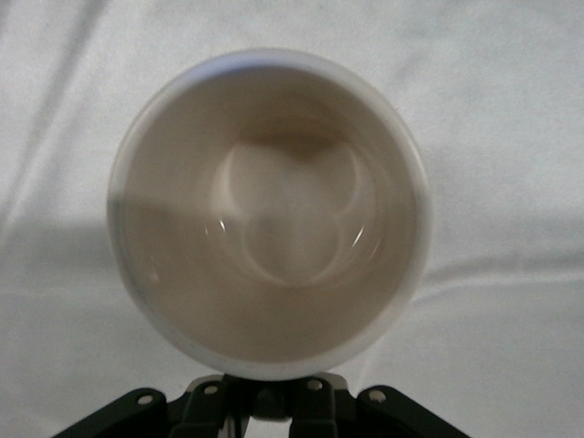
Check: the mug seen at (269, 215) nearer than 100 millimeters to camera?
no
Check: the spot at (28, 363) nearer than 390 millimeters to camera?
yes
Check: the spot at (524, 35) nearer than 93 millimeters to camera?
no
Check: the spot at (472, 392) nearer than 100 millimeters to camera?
no
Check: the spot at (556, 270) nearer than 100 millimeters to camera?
no
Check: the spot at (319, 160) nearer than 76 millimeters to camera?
no
